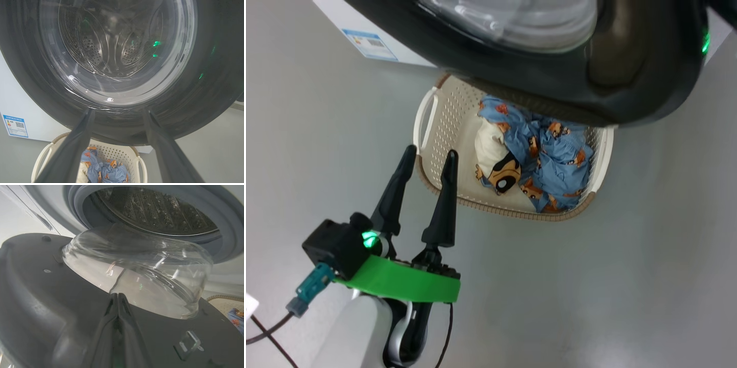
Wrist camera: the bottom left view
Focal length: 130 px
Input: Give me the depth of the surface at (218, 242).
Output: Around 0.300 m.
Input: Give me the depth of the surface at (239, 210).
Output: Around 0.136 m.
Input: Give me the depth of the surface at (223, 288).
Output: Around 0.394 m.
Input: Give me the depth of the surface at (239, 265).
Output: Around 0.260 m.
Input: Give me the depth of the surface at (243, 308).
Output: Around 0.384 m.
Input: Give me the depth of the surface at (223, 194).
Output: Around 0.124 m.
